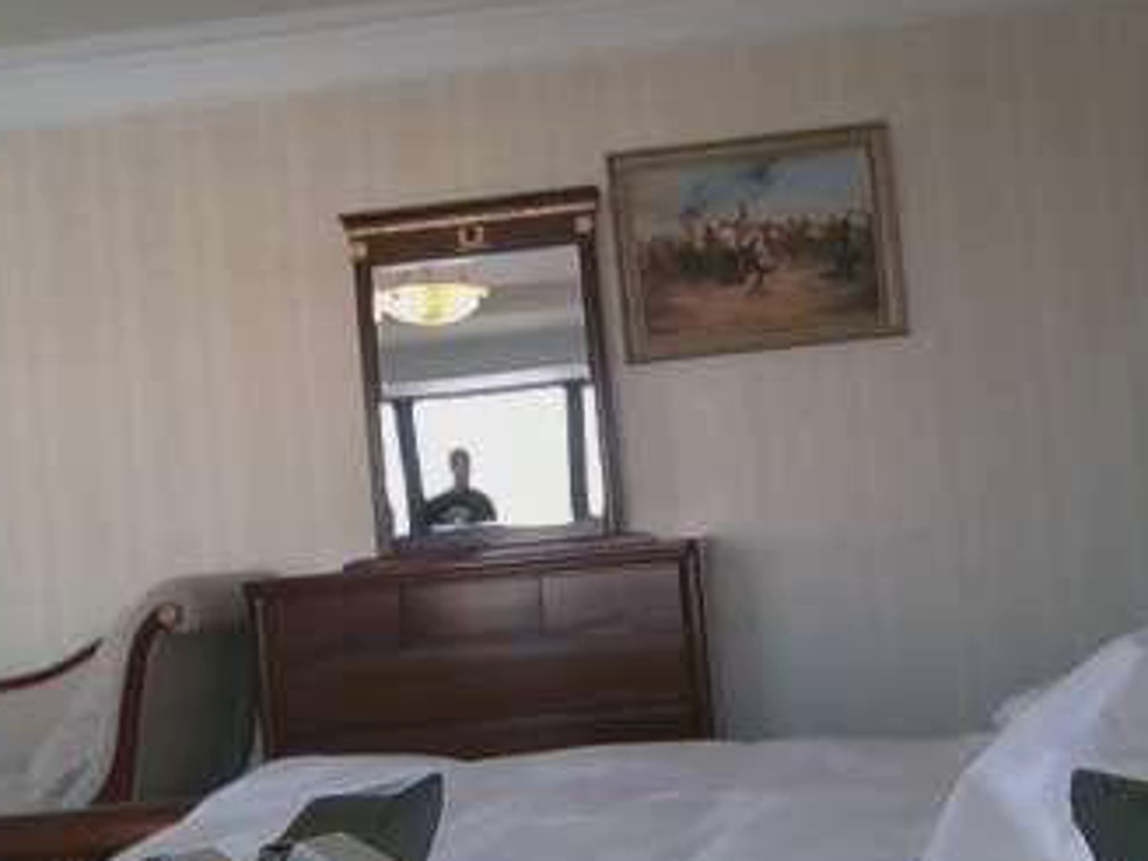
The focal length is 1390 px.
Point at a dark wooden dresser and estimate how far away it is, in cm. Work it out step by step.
Pixel: (512, 649)
Endpoints: (260, 673), (700, 634)
Span in pixels = √((700 − 260)² + (673 − 634)²) = 442 px
Actual span ≈ 111.5 cm
Depth = focal length × actual span / span in pixels = 1390 × 111.5 / 442 = 350.6 cm
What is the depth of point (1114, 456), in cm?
379.1
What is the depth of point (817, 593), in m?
3.845
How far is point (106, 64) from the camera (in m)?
4.016
